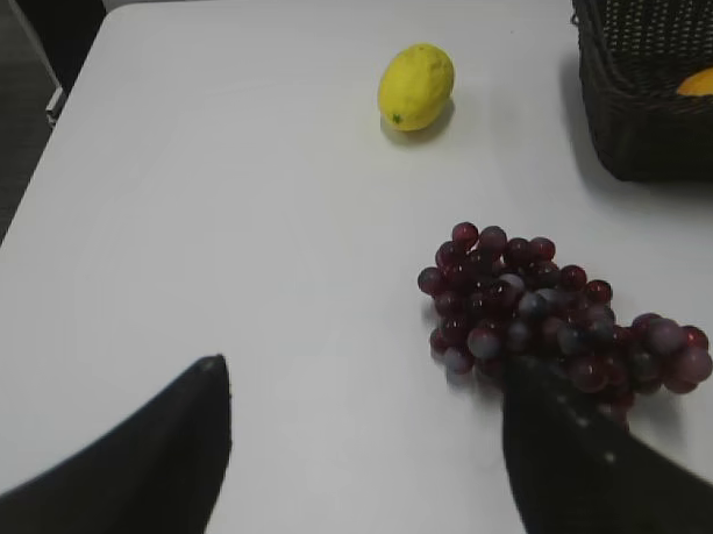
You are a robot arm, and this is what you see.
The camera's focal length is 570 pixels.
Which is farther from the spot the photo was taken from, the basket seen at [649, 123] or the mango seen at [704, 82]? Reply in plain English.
Between the basket seen at [649, 123] and the mango seen at [704, 82], the one lying at greater depth is the mango.
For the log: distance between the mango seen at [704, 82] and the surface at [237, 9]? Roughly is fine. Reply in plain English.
Straight-line distance, the mango seen at [704, 82] to the surface at [237, 9]: 19 inches.
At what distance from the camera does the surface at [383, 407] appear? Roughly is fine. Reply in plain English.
The z-distance from the camera to the surface at [383, 407] is 14 inches.
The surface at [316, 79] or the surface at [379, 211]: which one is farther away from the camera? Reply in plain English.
Of the two, the surface at [316, 79] and the surface at [379, 211], the farther is the surface at [316, 79].
